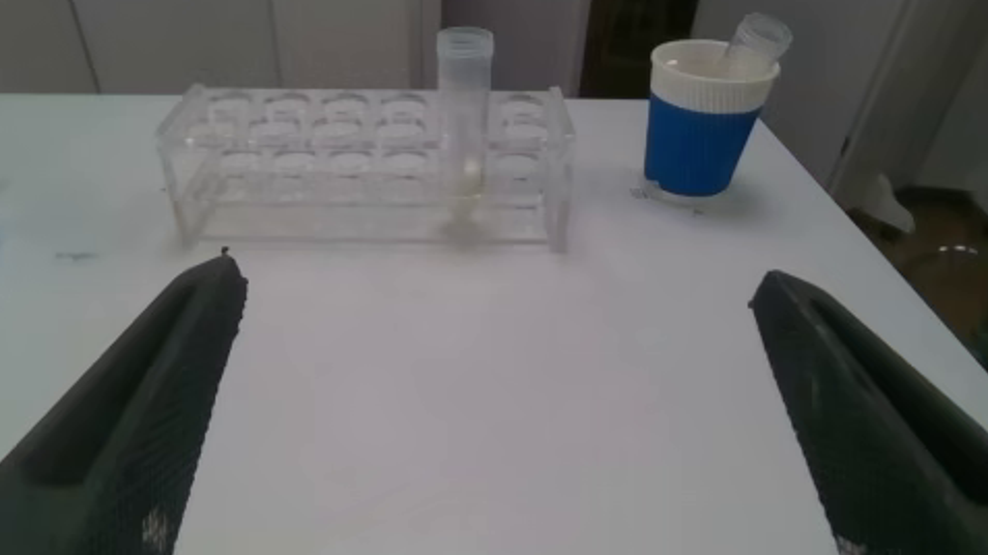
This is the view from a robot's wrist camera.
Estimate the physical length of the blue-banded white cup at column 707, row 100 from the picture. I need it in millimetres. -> 100
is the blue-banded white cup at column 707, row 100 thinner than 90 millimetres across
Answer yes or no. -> yes
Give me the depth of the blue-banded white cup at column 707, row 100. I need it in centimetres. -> 40.5
